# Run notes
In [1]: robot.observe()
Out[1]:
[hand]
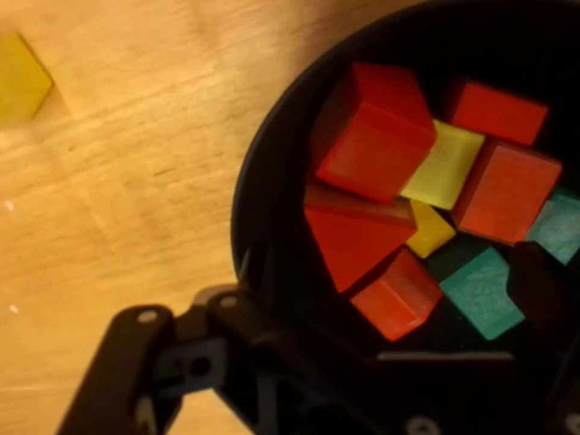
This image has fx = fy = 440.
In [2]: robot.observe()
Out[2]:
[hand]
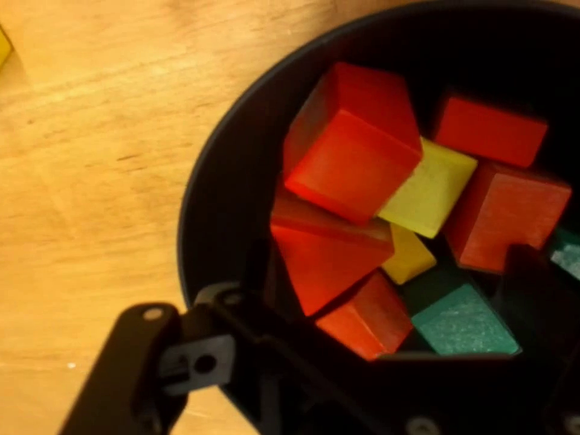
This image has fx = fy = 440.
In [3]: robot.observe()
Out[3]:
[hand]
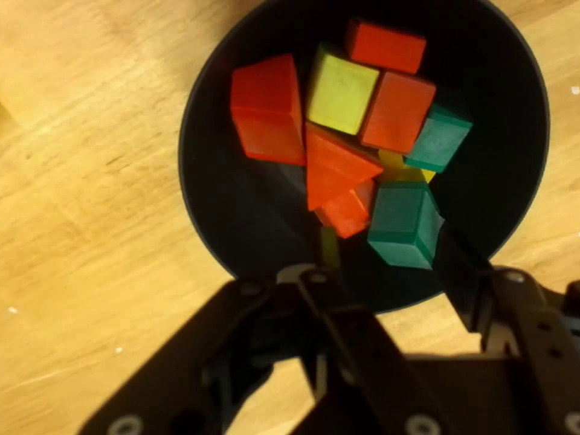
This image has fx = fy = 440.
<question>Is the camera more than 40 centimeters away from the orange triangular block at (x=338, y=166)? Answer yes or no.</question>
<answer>No.</answer>
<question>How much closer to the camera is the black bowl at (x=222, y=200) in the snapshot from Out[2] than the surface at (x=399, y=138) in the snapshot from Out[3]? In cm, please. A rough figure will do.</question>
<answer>6 centimeters.</answer>
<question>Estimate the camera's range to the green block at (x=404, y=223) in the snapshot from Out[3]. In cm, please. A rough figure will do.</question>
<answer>22 centimeters.</answer>
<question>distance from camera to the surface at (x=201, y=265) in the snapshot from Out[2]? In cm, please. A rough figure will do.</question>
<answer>16 centimeters.</answer>
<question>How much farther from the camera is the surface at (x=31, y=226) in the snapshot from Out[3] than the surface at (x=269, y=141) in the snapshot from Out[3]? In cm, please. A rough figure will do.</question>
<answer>7 centimeters.</answer>
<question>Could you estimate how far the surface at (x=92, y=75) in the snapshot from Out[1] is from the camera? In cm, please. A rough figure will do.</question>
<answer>22 centimeters.</answer>
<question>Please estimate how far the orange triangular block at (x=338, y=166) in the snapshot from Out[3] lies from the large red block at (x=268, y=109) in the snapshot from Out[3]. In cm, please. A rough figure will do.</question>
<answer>5 centimeters.</answer>
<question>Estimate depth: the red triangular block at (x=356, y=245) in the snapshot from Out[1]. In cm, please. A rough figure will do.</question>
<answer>17 centimeters.</answer>
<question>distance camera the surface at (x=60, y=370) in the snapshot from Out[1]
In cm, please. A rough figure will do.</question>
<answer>30 centimeters.</answer>
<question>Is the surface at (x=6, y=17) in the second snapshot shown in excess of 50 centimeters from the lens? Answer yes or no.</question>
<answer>No.</answer>
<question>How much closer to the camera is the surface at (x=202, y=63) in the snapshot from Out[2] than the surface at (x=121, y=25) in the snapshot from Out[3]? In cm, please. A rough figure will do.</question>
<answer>5 centimeters.</answer>
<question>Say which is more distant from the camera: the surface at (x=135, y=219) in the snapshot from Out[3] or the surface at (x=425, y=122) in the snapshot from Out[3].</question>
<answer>The surface at (x=135, y=219) in the snapshot from Out[3].</answer>
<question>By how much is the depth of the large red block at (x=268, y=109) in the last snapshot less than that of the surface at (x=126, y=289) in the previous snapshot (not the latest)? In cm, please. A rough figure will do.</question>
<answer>5 centimeters.</answer>
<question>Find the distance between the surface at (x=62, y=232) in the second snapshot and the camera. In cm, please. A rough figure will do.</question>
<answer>24 centimeters.</answer>
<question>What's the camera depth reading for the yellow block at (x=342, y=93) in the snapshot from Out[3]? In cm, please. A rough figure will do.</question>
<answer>21 centimeters.</answer>
